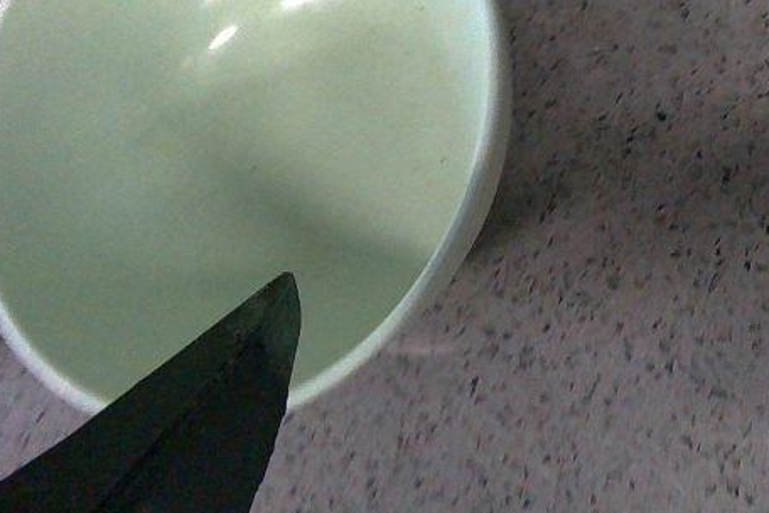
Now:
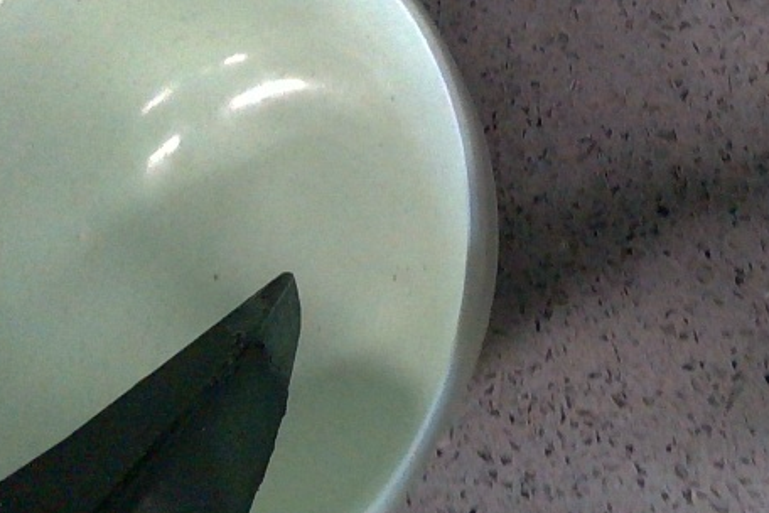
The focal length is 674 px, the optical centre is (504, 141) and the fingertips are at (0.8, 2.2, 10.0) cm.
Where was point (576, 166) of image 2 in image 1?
[583, 76]
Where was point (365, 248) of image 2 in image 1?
[389, 142]
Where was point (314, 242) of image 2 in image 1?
[344, 135]
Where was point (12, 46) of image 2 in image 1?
out of view
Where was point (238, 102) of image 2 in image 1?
[288, 2]
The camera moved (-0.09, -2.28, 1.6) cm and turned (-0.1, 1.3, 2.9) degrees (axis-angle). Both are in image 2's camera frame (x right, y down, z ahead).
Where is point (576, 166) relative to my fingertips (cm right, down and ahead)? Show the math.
Match in image 1: (583, 76)
Lens distortion: small
Without the rotation = (583, 76) rotated by (0.1, -1.3, -2.9) degrees = (564, 71)
Disparity in y = 71 - 166 = -95 px
Pixels from centre = 71 - 141 = -70 px
Depth = (focal length · move down - pixels from centre · move ahead) / disparity = (674 · (-2.28) - (-70) · 1.6) / (-95) = (-1536.72 - (-112)) / (-95) = -1424.72 / (-95) = 15.0 cm
Right of the camera = (x - centre x) · depth / focal length = (576 - 504) · 15.0 / 674 = 1.6 cm
Down from the camera = (y - centre y) · depth / focal length = (166 - 141) · 15.0 / 674 = 0.6 cm
Offset = (right, down, depth) - fingertips = (1.6, 0.6, 15.0) - (0.8, 2.2, 10.0) = (0.8, -1.6, 5.0) cm
Between the fingers? no
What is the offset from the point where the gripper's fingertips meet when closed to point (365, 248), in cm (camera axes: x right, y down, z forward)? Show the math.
Match in image 1: (389, 142)
Lens distortion: small
Without the rotation = (389, 142) rotated by (0.1, -1.3, -2.9) degrees = (373, 147)
Disparity in y = 147 - 248 = -101 px
Pixels from centre = 147 - 141 = 6 px
Depth = (focal length · move down - pixels from centre · move ahead) / disparity = (674 · (-2.28) - 6 · 1.6) / (-101) = (-1536.72 - 9.6) / (-101) = -1546.32 / (-101) = 15.3 cm
Right of the camera = (x - centre x) · depth / focal length = (365 - 504) · 15.3 / 674 = -3.2 cm
Down from the camera = (y - centre y) · depth / focal length = (248 - 141) · 15.3 / 674 = 2.4 cm
Offset = (right, down, depth) - fingertips = (-3.2, 2.4, 15.3) - (0.8, 2.2, 10.0) = (-4.0, 0.2, 5.3) cm
Between the fingers? no
